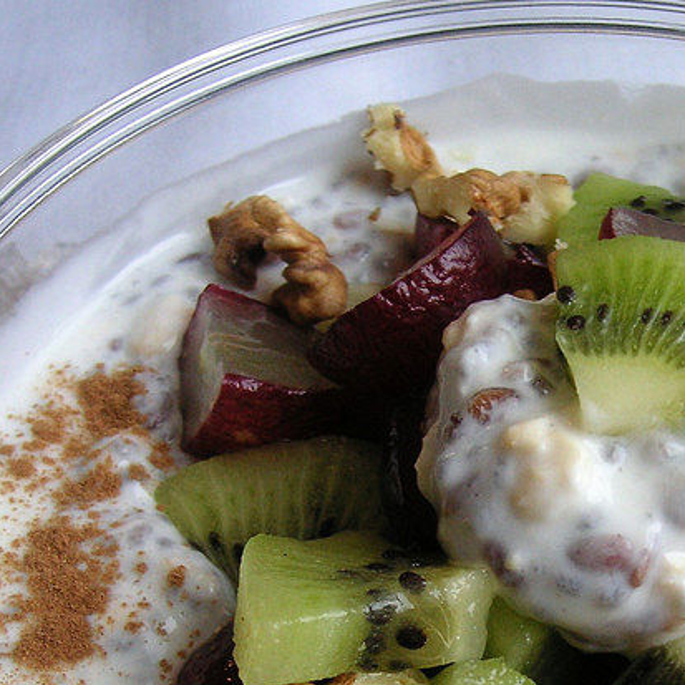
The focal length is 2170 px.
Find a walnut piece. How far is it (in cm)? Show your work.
Position in the image: (468, 188)
Edges: (365, 140), (558, 221)
Size in pixels = √((558 − 365)² + (221 − 140)²) = 209 px
Actual size ≈ 2.3 cm
Depth = focal length × actual size / size in pixels = 2170 × 2.3 / 209 = 23.9 cm
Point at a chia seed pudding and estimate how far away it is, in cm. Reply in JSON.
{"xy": [160, 596], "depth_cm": 20.5}
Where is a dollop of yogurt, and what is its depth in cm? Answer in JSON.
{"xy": [631, 491], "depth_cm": 19.1}
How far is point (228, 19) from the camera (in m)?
0.29
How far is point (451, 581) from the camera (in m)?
0.19
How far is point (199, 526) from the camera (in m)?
0.21
